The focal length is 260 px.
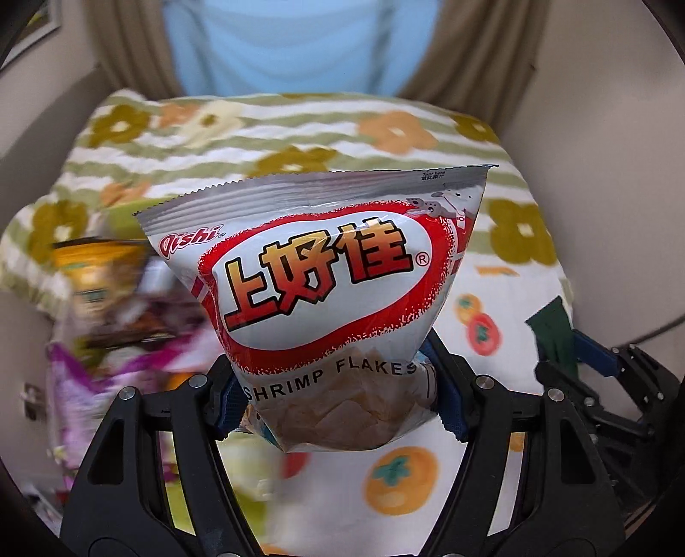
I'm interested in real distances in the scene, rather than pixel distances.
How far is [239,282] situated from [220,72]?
1497 millimetres

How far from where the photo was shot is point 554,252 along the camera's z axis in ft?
2.103

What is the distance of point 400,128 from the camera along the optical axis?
91.0 centimetres

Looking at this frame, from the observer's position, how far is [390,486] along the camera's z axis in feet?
0.758

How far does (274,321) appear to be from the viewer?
0.213ft

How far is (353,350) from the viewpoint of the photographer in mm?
71

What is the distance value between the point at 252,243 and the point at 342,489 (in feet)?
1.040

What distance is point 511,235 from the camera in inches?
26.55

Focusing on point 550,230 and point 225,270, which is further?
point 550,230

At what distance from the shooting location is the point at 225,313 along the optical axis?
0.065 metres

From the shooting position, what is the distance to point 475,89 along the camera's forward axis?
100.3 cm

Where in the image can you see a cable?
(660, 330)

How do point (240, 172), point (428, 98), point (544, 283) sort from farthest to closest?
point (428, 98) > point (240, 172) > point (544, 283)

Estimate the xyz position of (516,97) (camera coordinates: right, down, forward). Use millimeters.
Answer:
(851, -821, 889)

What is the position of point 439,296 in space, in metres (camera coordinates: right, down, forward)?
(0.028, 0.009, 0.074)

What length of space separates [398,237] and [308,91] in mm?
1411

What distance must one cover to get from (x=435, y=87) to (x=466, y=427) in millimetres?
1377

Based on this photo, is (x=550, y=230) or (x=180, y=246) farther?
(x=550, y=230)
